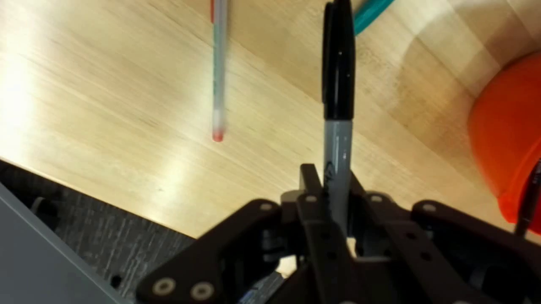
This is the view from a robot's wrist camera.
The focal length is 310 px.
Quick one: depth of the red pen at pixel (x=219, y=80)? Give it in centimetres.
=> about 22.0 cm
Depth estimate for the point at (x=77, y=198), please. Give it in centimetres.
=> about 151.9 cm
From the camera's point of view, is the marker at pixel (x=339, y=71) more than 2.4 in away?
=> yes
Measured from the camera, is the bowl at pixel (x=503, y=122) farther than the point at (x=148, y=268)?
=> no
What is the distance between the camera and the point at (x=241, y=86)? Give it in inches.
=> about 9.0 in
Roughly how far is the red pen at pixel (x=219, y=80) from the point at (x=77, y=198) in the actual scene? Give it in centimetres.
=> about 161.0 cm
